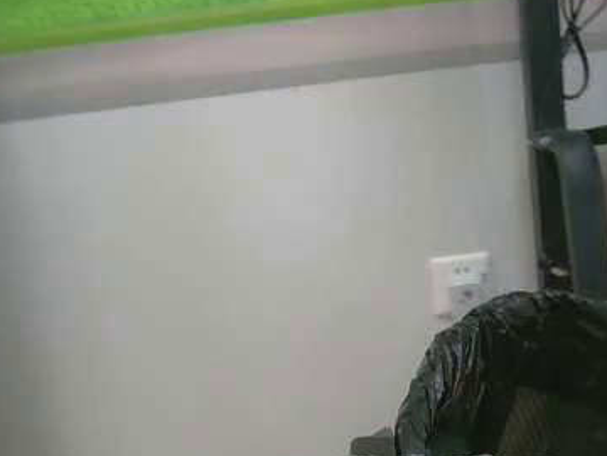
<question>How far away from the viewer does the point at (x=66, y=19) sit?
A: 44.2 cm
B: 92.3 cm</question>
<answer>B</answer>
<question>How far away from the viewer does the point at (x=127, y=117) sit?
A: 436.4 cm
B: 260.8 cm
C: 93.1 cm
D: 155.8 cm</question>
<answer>C</answer>
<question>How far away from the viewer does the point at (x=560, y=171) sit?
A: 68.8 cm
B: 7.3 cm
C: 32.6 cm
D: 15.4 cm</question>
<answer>A</answer>
